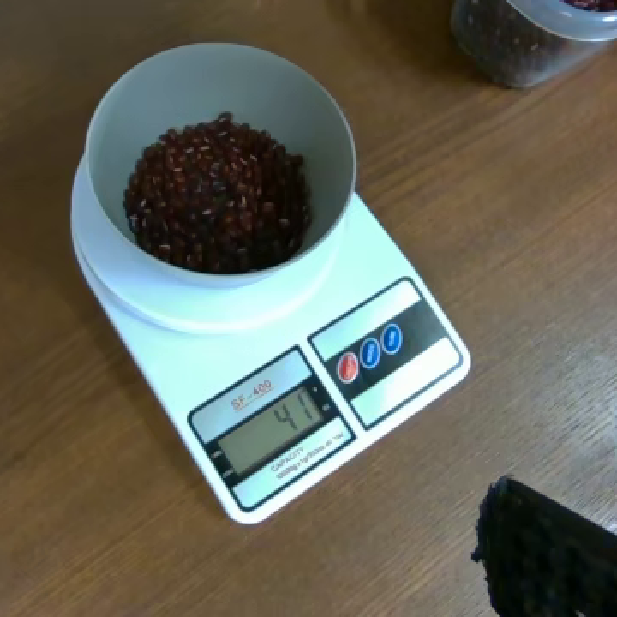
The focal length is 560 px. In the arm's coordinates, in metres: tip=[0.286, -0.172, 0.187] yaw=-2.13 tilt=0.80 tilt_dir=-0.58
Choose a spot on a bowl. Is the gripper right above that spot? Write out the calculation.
Bowl: at (201, 79)
Spot straight below the gripper: (215, 508)
Error right in the image ≈ -0.012 m
Error up in the image ≈ 0.200 m
Image right, in the arm's axes = (cos(yaw), sin(yaw)) = (cos(-2.13), sin(-2.13)) = (-0.531, -0.848)
Image up, in the arm's axes = (-sin(yaw), cos(yaw)) = (0.848, -0.531)
Move = error right × image right + error up × image up = -0.012 × (-0.531, -0.848) + 0.200 × (0.848, -0.531) = (0.176, -0.096) m
Target = tip + move = (0.286, -0.172) + (0.176, -0.096) = (0.462, -0.268) m
Length of the move = √(0.176² + (-0.096)²) = 0.200 m
Lined up (within 0.02 m)? 0.200 ≥ 0.02, so no
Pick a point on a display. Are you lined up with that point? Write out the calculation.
Display: at (288, 419)
Spot straight below the gripper: (215, 508)
Error right in the image ≈ 0.036 m
Error up in the image ≈ 0.043 m
Image right, in the arm's axes = (cos(yaw), sin(yaw)) = (cos(-2.13), sin(-2.13)) = (-0.531, -0.848)
Image up, in the arm's axes = (-sin(yaw), cos(yaw)) = (0.848, -0.531)
Move = error right × image right + error up × image up = 0.036 × (-0.531, -0.848) + 0.043 × (0.848, -0.531) = (0.017, -0.053) m
Target = tip + move = (0.286, -0.172) + (0.017, -0.053) = (0.303, -0.225) m
Length of the move = √(0.017² + (-0.053)²) = 0.056 m
Lined up (within 0.02 m)? 0.056 ≥ 0.02, so no
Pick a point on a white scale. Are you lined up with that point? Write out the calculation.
White scale: at (292, 362)
Spot straight below the gripper: (215, 508)
Error right in the image ≈ 0.038 m
Error up in the image ≈ 0.071 m
Image right, in the arm's axes = (cos(yaw), sin(yaw)) = (cos(-2.13), sin(-2.13)) = (-0.531, -0.848)
Image up, in the arm's axes = (-sin(yaw), cos(yaw)) = (0.848, -0.531)
Move = error right × image right + error up × image up = 0.038 × (-0.531, -0.848) + 0.071 × (0.848, -0.531) = (0.040, -0.070) m
Target = tip + move = (0.286, -0.172) + (0.040, -0.070) = (0.326, -0.242) m
Length of the move = √(0.040² + (-0.070)²) = 0.081 m
Lined up (within 0.02 m)? 0.081 ≥ 0.02, so no
